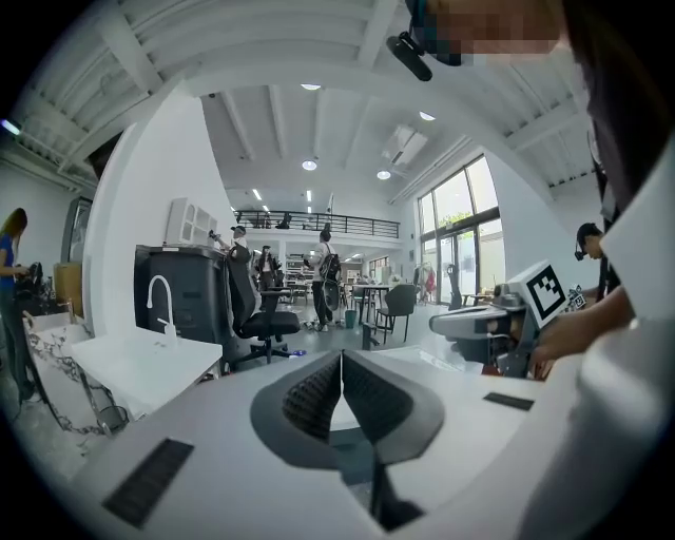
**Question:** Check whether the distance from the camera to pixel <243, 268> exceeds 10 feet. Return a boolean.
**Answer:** False

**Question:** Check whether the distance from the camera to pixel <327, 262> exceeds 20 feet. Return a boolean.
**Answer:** False

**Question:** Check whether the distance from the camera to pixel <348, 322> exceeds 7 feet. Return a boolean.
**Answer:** True

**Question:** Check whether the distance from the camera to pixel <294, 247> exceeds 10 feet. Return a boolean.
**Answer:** True

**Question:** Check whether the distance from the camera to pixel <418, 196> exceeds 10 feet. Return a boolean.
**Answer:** True

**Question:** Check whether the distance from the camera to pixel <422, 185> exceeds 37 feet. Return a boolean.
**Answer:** False

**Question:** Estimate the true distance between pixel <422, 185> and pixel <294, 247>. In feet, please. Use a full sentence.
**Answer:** As the crow flies, pixel <422, 185> to pixel <294, 247> is 18.3 feet.

